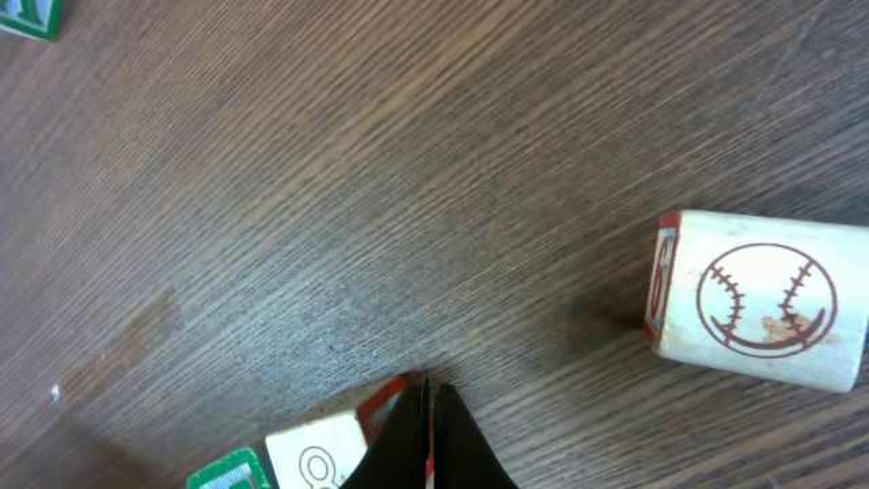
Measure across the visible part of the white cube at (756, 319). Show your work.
Actual size ≈ 2.8 cm
Edges: (748, 373), (772, 219)
Apparent size = √((772 − 748)² + (373 − 219)²) = 156 px
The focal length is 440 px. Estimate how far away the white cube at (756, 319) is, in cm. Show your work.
Depth = focal length × actual size ÷ apparent size = 440 × 2.8 ÷ 156 = 7.9 cm
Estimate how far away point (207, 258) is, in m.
0.162
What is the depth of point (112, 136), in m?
0.181
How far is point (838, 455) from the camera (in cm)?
9.7
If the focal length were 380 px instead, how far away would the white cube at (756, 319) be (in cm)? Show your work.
Depth = focal length × actual size ÷ apparent size = 380 × 2.8 ÷ 156 = 6.8 cm
